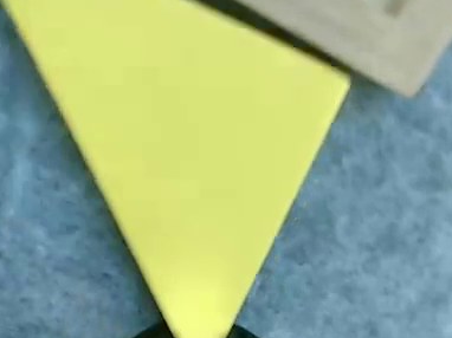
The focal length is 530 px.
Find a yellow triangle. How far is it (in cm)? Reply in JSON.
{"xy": [198, 118], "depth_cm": 9.3}
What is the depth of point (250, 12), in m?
0.092
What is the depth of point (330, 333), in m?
0.121
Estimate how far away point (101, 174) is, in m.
0.096
